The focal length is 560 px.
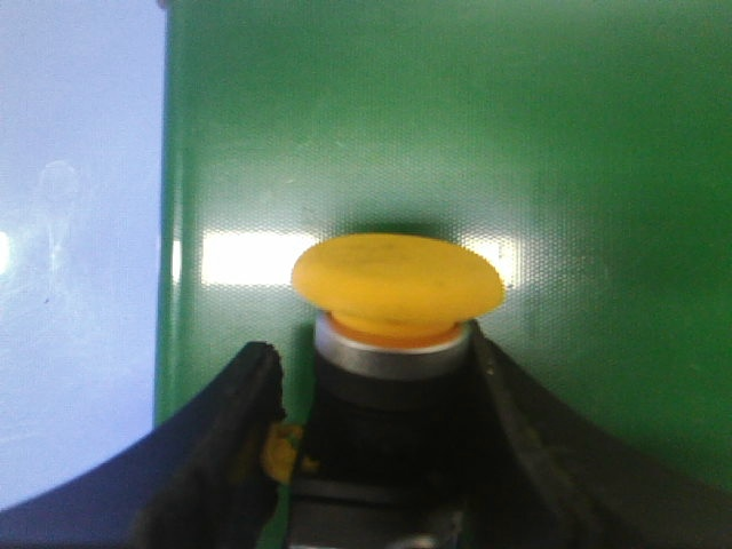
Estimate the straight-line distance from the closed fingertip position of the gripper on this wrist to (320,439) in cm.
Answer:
1.2

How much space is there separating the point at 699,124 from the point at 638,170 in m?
0.017

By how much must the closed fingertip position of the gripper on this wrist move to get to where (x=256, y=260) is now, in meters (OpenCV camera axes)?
(-0.027, -0.031, 0.024)

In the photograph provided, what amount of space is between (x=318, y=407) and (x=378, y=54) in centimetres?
8.4

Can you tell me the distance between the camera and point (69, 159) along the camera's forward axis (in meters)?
0.211

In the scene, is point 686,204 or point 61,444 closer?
point 686,204

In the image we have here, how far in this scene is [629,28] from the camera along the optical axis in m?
0.133

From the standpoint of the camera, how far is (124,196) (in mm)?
209

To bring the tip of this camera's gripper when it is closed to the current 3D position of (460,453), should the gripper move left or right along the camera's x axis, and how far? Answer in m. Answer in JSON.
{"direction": "right", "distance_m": 0.019}

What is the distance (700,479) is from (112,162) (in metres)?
0.206

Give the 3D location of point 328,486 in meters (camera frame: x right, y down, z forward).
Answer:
(-0.007, 0.042, 0.101)

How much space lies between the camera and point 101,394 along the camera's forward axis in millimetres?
209

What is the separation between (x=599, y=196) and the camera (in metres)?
0.133

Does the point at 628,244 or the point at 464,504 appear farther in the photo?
the point at 628,244

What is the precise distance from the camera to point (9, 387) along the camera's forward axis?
21.2cm

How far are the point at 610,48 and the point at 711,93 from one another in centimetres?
2.5

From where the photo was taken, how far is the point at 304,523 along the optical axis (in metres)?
0.100

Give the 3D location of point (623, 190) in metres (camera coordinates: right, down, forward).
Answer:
(0.060, -0.014, 0.133)

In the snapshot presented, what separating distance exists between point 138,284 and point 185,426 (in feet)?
0.462

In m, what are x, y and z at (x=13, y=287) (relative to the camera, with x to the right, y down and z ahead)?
(-0.132, 0.013, 0.212)

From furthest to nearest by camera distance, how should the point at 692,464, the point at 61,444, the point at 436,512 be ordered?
the point at 61,444
the point at 692,464
the point at 436,512

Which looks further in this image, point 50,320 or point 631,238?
point 50,320

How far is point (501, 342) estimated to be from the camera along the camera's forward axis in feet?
0.442

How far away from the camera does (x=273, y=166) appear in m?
0.140

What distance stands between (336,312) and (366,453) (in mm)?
27

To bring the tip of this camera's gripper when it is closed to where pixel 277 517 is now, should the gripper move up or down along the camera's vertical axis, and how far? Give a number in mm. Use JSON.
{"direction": "down", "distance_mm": 31}

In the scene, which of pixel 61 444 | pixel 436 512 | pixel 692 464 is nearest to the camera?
pixel 436 512
